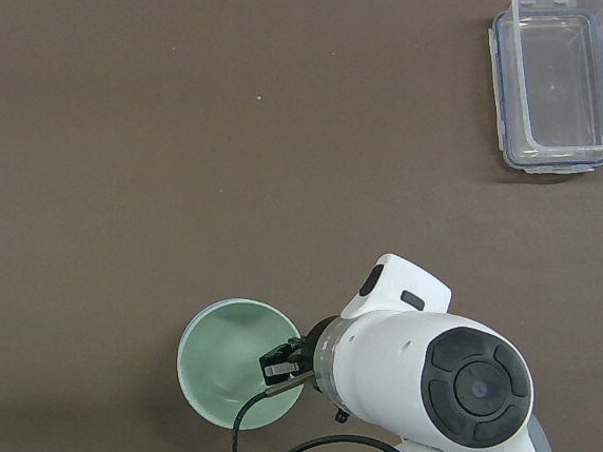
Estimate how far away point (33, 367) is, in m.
0.849
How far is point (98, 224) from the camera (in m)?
0.873
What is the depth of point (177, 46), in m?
0.892
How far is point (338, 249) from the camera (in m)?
0.867
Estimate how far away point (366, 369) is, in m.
0.480
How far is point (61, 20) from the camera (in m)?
0.894
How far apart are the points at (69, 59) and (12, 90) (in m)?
0.080
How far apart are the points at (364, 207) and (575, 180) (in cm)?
25.8
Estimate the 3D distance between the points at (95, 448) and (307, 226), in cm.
36.3
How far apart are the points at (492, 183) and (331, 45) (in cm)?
26.0
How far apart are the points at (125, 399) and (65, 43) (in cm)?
44.3
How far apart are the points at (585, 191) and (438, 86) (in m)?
0.219
